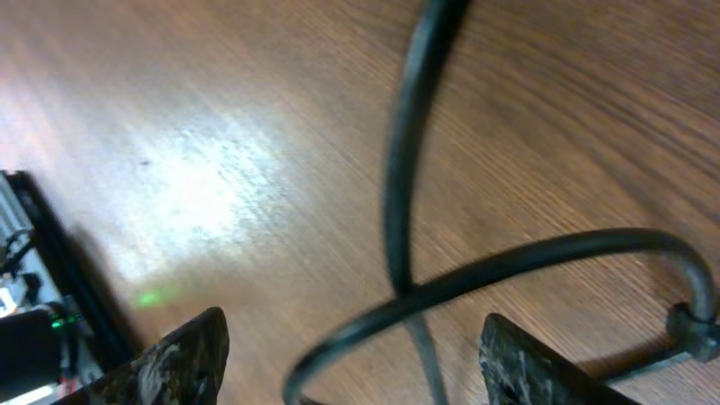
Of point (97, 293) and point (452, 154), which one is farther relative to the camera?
point (97, 293)

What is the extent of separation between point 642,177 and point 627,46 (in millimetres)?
54

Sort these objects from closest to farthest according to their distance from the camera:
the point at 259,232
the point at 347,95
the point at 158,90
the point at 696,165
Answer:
the point at 696,165 → the point at 347,95 → the point at 259,232 → the point at 158,90

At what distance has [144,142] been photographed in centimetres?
29.4

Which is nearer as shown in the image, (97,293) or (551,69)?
(551,69)

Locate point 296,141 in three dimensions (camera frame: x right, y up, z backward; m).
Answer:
(-0.037, 0.037, -0.225)

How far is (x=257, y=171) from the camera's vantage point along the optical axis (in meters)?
0.24

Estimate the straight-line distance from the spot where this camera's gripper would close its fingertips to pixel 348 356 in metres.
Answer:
0.13

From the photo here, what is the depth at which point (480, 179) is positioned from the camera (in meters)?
0.18

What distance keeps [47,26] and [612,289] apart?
0.51 metres

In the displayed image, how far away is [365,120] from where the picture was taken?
203 mm

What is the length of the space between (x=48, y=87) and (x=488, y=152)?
427 millimetres

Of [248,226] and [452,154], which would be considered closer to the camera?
[452,154]

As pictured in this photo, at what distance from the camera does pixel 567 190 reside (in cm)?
16.0

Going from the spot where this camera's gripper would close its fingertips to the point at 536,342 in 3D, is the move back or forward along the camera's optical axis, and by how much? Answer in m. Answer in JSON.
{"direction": "back", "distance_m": 0.020}

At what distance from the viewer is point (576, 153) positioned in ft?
0.52

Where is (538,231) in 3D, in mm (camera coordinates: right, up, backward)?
(83, -14, -165)

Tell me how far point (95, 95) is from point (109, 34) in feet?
0.18

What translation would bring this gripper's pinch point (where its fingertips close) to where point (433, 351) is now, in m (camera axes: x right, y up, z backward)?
(0.040, -0.043, -0.094)

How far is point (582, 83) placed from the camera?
156mm

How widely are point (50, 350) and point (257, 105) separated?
0.26 metres

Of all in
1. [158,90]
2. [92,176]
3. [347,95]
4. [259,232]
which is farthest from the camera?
[92,176]

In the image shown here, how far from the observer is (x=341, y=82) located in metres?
0.21

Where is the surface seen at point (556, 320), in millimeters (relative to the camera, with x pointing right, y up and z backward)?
(90, -53, -163)

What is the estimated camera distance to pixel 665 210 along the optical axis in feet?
0.47

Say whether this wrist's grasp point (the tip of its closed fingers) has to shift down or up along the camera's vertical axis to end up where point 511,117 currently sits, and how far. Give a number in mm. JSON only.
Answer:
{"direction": "up", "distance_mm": 74}

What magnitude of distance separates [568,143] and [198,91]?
0.24 metres
